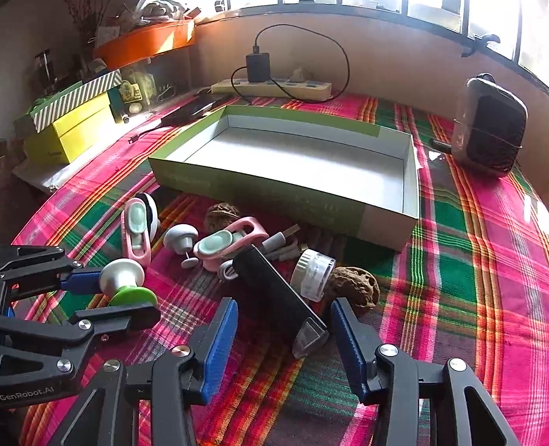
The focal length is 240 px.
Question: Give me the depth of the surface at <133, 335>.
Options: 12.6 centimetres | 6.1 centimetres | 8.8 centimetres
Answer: 12.6 centimetres

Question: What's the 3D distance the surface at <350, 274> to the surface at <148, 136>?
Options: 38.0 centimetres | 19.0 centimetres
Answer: 38.0 centimetres

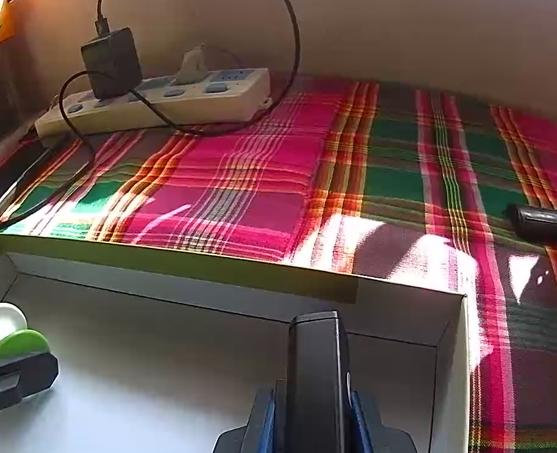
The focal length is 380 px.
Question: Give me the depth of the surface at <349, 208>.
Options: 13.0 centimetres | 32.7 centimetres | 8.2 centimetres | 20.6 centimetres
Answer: 20.6 centimetres

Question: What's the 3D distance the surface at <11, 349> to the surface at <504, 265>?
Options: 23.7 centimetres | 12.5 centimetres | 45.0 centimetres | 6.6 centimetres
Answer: 23.7 centimetres

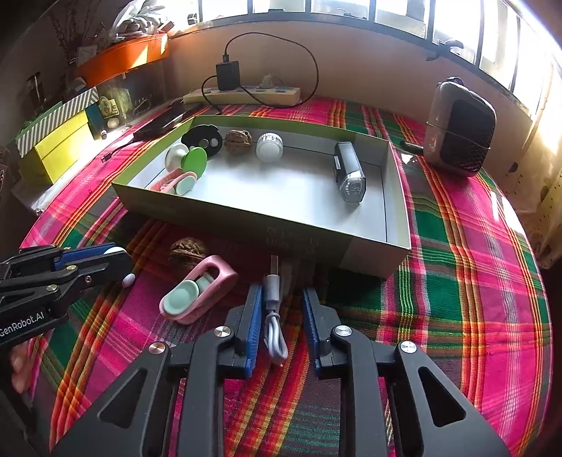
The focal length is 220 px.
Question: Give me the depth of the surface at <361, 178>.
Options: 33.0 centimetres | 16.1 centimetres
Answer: 16.1 centimetres

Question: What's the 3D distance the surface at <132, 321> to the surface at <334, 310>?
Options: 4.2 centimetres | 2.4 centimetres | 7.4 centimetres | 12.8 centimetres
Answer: 12.8 centimetres

